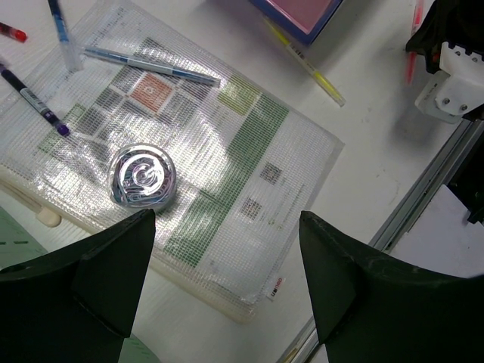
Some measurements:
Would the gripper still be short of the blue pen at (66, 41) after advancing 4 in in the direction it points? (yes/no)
Yes
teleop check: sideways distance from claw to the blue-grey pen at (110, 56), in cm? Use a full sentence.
I need to move sideways to line up with the blue-grey pen at (110, 56), and the move is 13.3 cm to the left.
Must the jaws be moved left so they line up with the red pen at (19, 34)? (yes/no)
Yes
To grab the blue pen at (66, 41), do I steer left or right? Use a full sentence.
With respect to the fingers, the blue pen at (66, 41) is located on the left.
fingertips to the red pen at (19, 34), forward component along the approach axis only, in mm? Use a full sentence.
The fingertips would draw even with the red pen at (19, 34) after a forward move of 230 mm.
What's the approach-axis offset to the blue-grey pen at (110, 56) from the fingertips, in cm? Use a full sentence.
The axial distance from the jaws to the blue-grey pen at (110, 56) is 22.6 cm.
